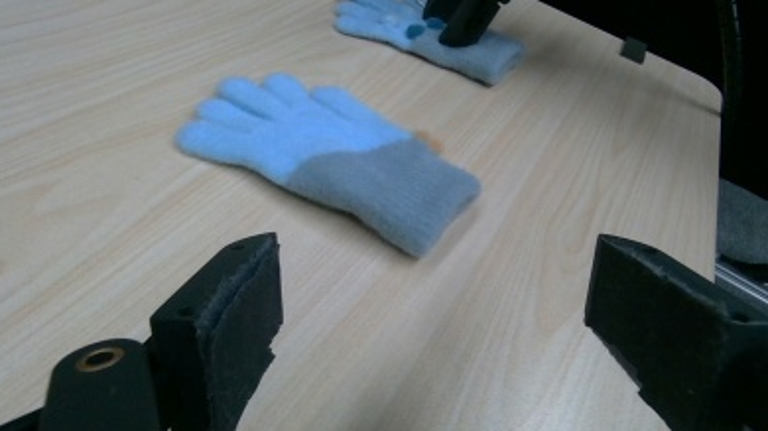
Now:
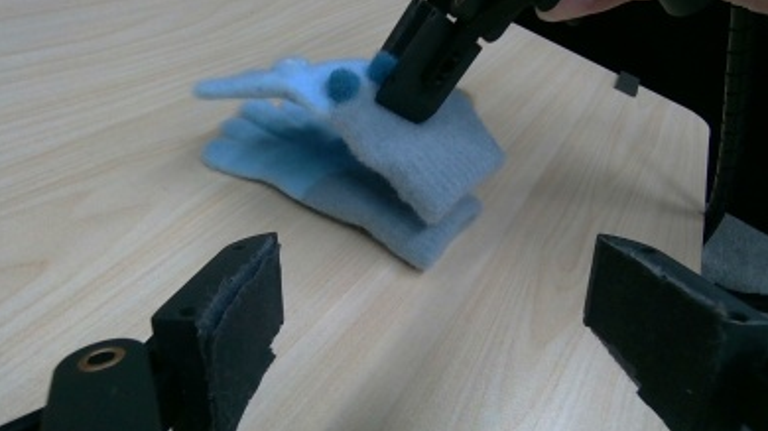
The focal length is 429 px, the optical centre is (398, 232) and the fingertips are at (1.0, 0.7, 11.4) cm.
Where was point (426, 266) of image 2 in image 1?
[421, 253]
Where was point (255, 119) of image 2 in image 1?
[233, 99]
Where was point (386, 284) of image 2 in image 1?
[379, 273]
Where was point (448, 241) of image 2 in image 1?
[444, 225]
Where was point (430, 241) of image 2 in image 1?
[425, 225]
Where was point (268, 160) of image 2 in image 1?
[249, 143]
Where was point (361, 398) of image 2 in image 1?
[353, 399]
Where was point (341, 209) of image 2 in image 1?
[328, 194]
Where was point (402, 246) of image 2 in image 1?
[395, 233]
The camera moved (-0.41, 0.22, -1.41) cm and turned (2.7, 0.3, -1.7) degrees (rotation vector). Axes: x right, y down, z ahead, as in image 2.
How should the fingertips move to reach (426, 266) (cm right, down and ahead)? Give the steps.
In image 1: (421, 253)
Lens distortion: small
Corrected for the turn = (421, 253) rotated by (-2.7, -0.3, 1.7) degrees = (418, 274)
Disparity in x = 418 - 426 = -8 px, too small to triangulate
Estimated depth ~ 18.4 cm
Right of the camera = (x - centre x) * depth / focal length = (426 - 398) * 18.4 / 429 = 1.2 cm
Down from the camera = (y - centre y) * depth / focal length = (266 - 232) * 18.4 / 429 = 1.5 cm
Offset = (right, down, depth) - fingertips = (1.2, 1.5, 18.4) - (1.0, 0.7, 11.4) = (0.2, 0.8, 7.0) cm
Between the fingers? no
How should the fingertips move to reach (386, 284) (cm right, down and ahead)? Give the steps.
In image 1: (379, 273)
Lens distortion: small
Corrected for the turn = (379, 273) rotated by (-2.7, -0.3, 1.7) degrees = (375, 293)
Disparity in x = 375 - 386 = -11 px
Pixels from centre = 375 - 398 = -23 px
Depth = (focal length * move right - pixels from centre * move ahead) / disparity = (429 * (-0.41) - (-23) * (-1.41)) / (-11) = (-175.89 - 32.43) / (-11) = -208.32 / (-11) = 18.9 cm
Right of the camera = (x - centre x) * depth / focal length = (386 - 398) * 18.9 / 429 = -0.5 cm
Down from the camera = (y - centre y) * depth / focal length = (284 - 232) * 18.9 / 429 = 2.3 cm
Offset = (right, down, depth) - fingertips = (-0.5, 2.3, 18.9) - (1.0, 0.7, 11.4) = (-1.5, 1.6, 7.5) cm
Between the fingers? no
